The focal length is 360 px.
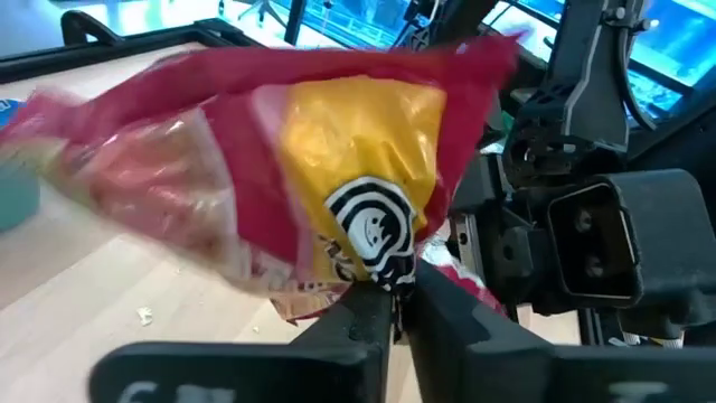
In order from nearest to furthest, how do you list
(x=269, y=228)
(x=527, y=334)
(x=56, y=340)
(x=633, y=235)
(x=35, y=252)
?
(x=527, y=334), (x=269, y=228), (x=633, y=235), (x=56, y=340), (x=35, y=252)

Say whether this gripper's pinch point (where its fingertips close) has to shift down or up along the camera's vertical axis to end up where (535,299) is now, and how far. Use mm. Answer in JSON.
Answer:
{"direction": "down", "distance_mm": 27}

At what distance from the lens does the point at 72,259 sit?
295mm

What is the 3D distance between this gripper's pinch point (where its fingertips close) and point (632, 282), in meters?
0.096

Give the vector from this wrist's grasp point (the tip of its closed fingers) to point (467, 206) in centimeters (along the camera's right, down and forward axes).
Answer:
(4.3, -1.8, 7.2)

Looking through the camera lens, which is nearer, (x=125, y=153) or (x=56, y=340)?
(x=125, y=153)

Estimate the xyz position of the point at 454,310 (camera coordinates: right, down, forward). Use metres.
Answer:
(0.018, 0.020, 0.070)

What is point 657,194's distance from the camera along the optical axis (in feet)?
0.461

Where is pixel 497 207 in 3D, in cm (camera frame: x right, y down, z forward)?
(6.9, 0.1, 18.4)

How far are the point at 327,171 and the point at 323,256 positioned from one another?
0.88 inches

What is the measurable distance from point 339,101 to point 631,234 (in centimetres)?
12.2

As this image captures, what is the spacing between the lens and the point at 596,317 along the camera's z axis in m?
0.468

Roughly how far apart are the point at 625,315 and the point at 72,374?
32.5 cm

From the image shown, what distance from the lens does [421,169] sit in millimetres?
89

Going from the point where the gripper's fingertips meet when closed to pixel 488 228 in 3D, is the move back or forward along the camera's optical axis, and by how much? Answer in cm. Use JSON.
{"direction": "forward", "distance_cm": 7.6}

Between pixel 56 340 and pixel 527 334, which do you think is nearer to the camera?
pixel 527 334

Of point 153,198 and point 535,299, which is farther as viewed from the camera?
point 535,299

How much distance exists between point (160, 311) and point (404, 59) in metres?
0.291

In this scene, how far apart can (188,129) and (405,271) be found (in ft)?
0.215

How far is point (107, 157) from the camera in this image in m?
0.095

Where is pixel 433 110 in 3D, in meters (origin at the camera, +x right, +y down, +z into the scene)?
(0.018, -0.024, 0.091)

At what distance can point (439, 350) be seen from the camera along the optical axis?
0.069 meters

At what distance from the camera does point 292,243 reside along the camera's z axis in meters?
0.094

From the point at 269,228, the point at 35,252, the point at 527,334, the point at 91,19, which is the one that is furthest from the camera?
the point at 91,19

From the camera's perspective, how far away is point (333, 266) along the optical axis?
0.306 ft

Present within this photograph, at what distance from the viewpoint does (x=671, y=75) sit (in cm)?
253.3

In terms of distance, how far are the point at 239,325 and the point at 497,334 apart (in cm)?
28.7
